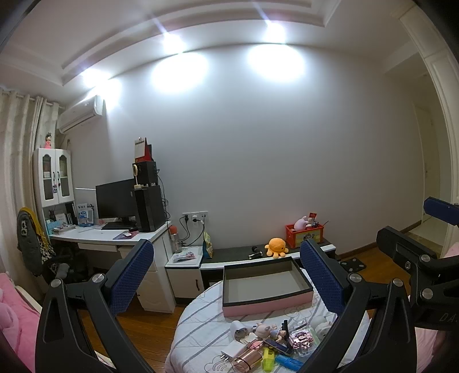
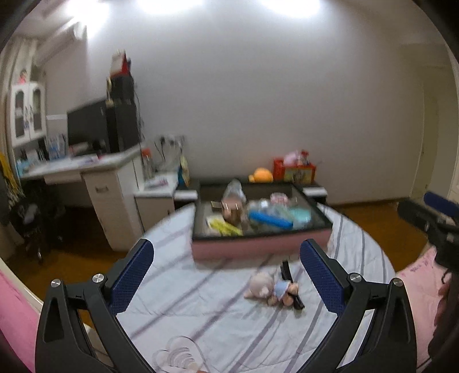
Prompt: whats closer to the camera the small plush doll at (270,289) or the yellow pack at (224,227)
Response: the small plush doll

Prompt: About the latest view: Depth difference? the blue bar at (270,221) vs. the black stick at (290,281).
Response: approximately 0.09 m

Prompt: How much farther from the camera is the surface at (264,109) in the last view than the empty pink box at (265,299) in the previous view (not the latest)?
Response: 0.88 m

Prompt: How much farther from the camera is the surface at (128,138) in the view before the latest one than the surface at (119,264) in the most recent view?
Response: 1.54 m

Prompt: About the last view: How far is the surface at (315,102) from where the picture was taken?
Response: approximately 1.27 m

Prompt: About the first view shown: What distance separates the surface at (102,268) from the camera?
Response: approximately 1.79 m

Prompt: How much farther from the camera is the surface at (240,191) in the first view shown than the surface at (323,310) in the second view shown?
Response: 1.42 m

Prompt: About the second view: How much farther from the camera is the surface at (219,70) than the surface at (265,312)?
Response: approximately 0.95 m

